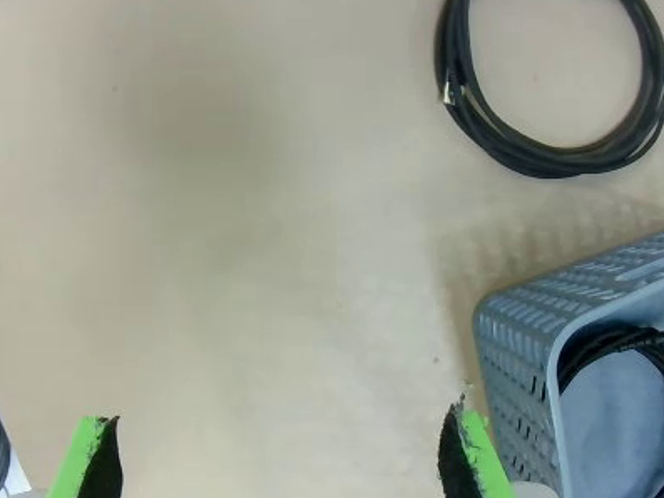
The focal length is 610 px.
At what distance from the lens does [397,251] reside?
359 millimetres

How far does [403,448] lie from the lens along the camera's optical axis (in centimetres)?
37.0

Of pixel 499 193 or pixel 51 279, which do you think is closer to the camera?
pixel 51 279

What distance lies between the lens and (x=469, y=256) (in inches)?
14.36

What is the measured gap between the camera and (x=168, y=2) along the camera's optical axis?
33.0 centimetres

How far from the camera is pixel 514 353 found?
0.967ft

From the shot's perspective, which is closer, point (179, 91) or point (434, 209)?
point (179, 91)

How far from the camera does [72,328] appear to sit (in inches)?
13.36

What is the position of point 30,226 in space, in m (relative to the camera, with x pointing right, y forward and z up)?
(-0.180, 0.331, 0.014)

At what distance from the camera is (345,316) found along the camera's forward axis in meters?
0.358

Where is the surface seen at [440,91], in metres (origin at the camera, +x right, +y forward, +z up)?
(0.066, 0.352, 0.095)

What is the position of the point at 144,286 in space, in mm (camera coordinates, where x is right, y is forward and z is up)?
(-110, 343, -22)

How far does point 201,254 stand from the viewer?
13.59 inches

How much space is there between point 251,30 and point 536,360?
0.784ft

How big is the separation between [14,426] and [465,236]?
1.021 feet

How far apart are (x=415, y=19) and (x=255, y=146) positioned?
4.95 inches

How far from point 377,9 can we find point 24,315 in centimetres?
28.5

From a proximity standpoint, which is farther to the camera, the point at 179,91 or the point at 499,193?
the point at 499,193

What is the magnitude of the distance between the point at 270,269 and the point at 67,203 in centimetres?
12.8

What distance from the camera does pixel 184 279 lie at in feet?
1.133

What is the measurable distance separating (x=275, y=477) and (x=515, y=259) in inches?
8.03
